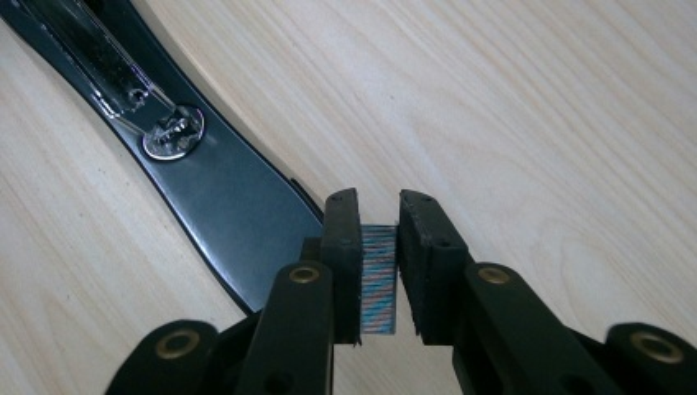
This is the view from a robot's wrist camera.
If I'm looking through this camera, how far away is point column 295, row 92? about 0.172 m
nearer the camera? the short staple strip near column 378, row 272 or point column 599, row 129 the short staple strip near column 378, row 272
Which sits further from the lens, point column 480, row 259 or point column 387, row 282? point column 480, row 259
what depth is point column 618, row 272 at about 0.161 m
